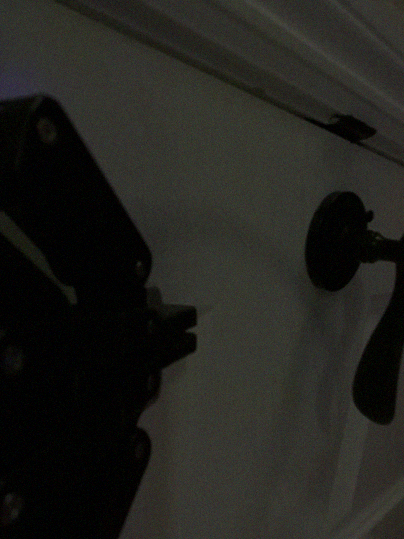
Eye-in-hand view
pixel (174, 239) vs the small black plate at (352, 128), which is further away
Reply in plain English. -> As for pixel (174, 239) and the small black plate at (352, 128), the farther away is the small black plate at (352, 128).
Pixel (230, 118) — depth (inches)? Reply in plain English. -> Pixel (230, 118) sits 7.8 in from the camera.
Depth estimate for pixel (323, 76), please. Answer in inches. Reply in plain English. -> As far as I can tell, pixel (323, 76) is 8.2 in from the camera.
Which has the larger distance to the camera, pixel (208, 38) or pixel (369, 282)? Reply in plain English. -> Depth comparison of pixel (208, 38) and pixel (369, 282): the farther is pixel (369, 282).
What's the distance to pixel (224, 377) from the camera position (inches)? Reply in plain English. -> Seen from the camera, pixel (224, 377) lies at a depth of 9.1 in.
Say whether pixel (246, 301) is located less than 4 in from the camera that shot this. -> Nope
